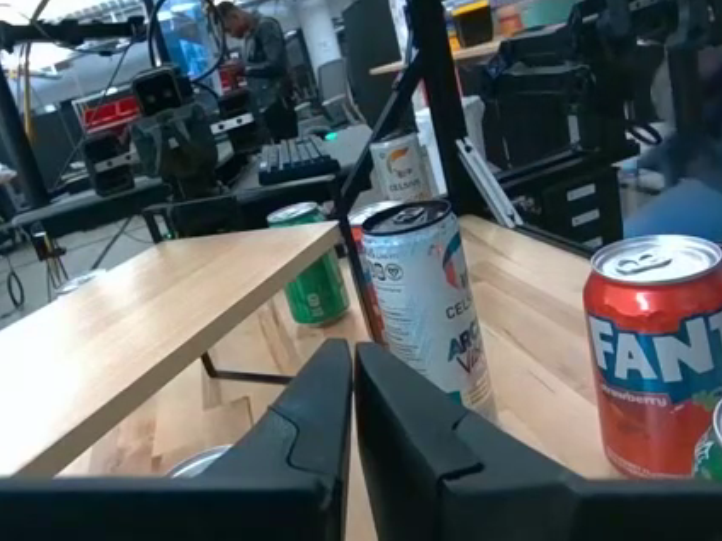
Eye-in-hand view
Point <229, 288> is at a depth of 12.6 inches.
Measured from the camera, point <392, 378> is 3.4 inches away.
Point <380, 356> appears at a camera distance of 3.8 inches.
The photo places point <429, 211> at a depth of 12.9 inches.
